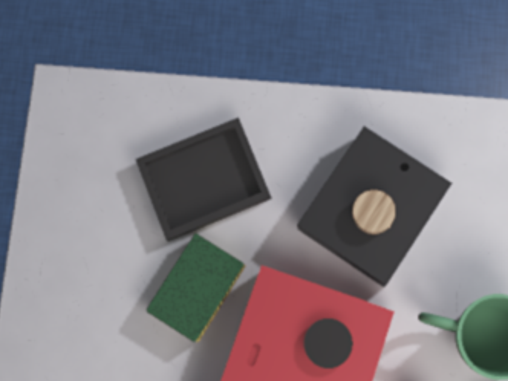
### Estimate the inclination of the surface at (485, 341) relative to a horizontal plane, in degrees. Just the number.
0

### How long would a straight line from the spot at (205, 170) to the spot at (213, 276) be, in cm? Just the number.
11.4

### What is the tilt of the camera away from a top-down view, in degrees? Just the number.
10

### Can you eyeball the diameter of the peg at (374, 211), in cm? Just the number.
4.2

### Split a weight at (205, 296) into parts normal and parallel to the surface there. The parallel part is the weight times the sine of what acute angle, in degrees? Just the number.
0

